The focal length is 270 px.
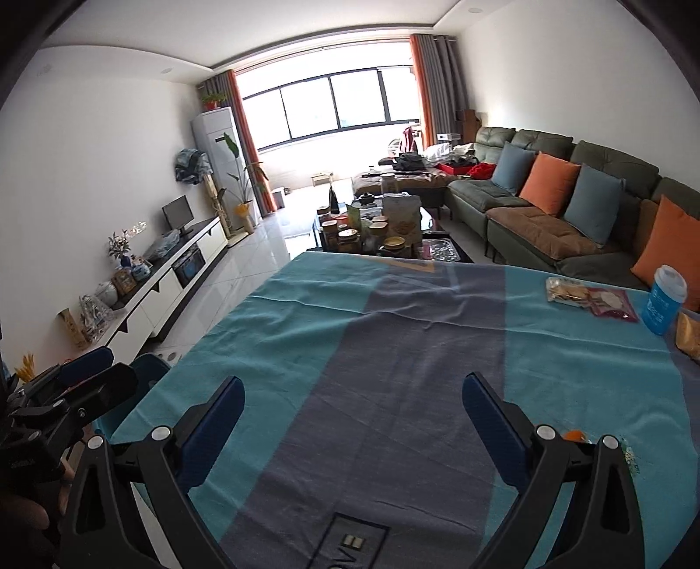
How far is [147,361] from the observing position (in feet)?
1.30

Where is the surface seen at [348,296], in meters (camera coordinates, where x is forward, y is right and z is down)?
(0.343, -0.006, -0.008)

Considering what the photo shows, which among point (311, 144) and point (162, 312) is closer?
point (162, 312)

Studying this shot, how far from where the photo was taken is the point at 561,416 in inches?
6.27

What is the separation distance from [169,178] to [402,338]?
311.7 cm

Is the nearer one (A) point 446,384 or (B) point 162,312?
(A) point 446,384

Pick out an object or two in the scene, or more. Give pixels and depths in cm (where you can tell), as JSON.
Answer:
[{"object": "clear snack wrapper", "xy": [568, 291]}, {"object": "blue cup", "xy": [665, 302]}, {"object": "orange bag", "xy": [689, 335]}, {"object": "maroon packet", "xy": [612, 304]}, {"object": "small orange scrap", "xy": [573, 435]}, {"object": "coffee table", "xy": [459, 254], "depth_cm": 98.9}]

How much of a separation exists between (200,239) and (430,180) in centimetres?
221.8

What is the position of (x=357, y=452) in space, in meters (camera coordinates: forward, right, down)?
(0.182, 0.004, 0.113)

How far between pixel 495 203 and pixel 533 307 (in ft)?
5.17

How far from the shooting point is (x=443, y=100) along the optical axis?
8.719 ft

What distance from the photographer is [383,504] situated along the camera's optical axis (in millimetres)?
145

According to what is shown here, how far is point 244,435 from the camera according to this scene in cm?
20.3

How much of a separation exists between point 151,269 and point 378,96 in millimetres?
4613

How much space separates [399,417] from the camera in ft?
0.66

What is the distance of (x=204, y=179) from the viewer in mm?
2569

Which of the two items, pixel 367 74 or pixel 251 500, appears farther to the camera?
pixel 367 74

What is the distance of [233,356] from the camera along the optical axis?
286mm
